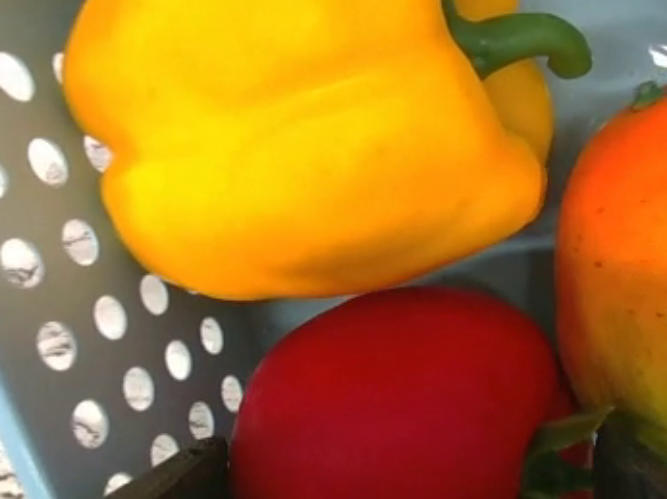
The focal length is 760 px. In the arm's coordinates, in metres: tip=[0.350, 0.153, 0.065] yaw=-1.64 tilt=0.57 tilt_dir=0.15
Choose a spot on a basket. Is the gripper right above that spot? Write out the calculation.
Basket: at (103, 367)
Where the gripper would land: (415, 457)
Error right in the image ≈ -0.056 m
Error up in the image ≈ 0.020 m
Image right, in the arm's axes = (cos(yaw), sin(yaw)) = (cos(-1.64), sin(-1.64)) = (-0.069, -0.998)
Image up, in the arm's axes = (-sin(yaw), cos(yaw)) = (0.998, -0.069)
Move = error right × image right + error up × image up = -0.056 × (-0.069, -0.998) + 0.020 × (0.998, -0.069) = (0.024, 0.055) m
Goal = tip + move = (0.350, 0.153) + (0.024, 0.055) = (0.374, 0.208) m
Length of the move = √(0.024² + 0.055²) = 0.060 m
Lined up (within 0.02 m)? 0.060 ≥ 0.02, so no
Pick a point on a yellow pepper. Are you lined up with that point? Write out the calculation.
Yellow pepper: at (295, 87)
Where the gripper would land: (415, 457)
Error right in the image ≈ -0.013 m
Error up in the image ≈ 0.068 m
Image right, in the arm's axes = (cos(yaw), sin(yaw)) = (cos(-1.64), sin(-1.64)) = (-0.069, -0.998)
Image up, in the arm's axes = (-sin(yaw), cos(yaw)) = (0.998, -0.069)
Move = error right × image right + error up × image up = -0.013 × (-0.069, -0.998) + 0.068 × (0.998, -0.069) = (0.069, 0.008) m
Goal = tip + move = (0.350, 0.153) + (0.069, 0.008) = (0.419, 0.161) m
Length of the move = √(0.069² + 0.008²) = 0.069 m
Lined up (within 0.02 m)? 0.069 ≥ 0.02, so no
